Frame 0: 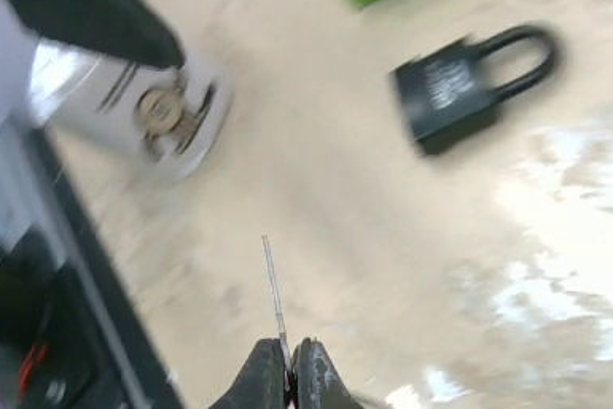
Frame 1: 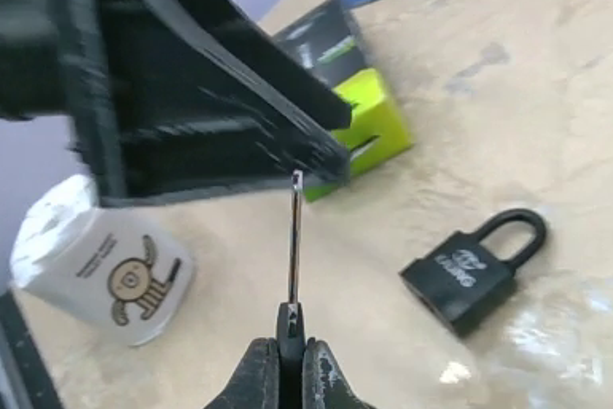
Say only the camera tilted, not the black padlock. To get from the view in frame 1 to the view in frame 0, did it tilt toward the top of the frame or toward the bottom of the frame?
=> Toward the bottom of the frame.
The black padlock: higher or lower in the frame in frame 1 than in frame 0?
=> Lower.
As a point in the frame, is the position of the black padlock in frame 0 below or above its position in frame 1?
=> Above.
